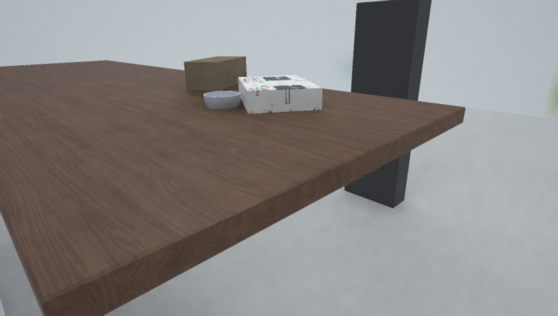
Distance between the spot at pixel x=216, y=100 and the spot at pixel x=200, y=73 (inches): 9 inches
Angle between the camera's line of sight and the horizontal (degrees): 21 degrees
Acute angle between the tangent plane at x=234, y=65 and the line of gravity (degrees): 0 degrees
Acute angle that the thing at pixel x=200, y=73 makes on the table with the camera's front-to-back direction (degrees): 14 degrees
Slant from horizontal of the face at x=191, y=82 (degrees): 90 degrees
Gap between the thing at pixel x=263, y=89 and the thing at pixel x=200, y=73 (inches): 3 inches
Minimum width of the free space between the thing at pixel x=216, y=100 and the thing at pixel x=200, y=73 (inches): 5 inches
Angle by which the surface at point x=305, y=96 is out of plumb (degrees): 0 degrees
